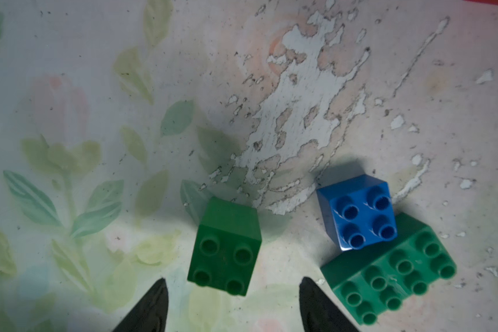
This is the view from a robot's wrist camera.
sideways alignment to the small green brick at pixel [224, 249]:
Left by 5 mm
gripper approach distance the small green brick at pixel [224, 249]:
8 mm
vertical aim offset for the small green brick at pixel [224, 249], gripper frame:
Up by 12 mm
